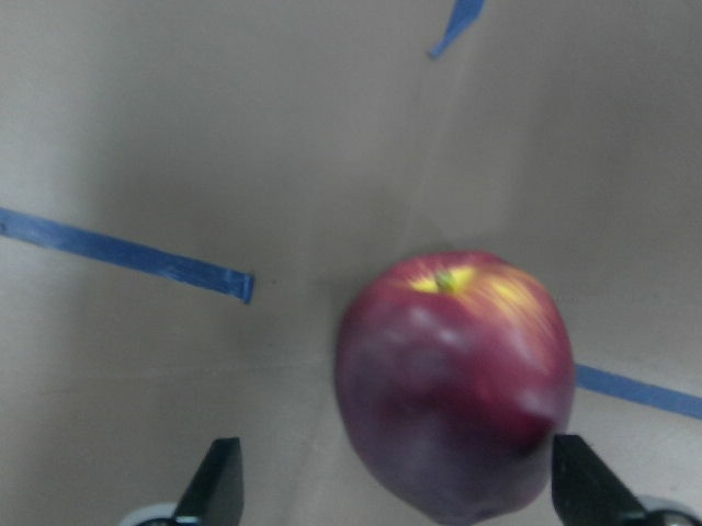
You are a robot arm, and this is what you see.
Only counting the approach direction, the red apple at pixel 454,373 is forward of the fingertip plane by 1.3 cm.
Along its own axes, the gripper should go toward the red apple at pixel 454,373 by 2.1 cm right and 2.0 cm up.
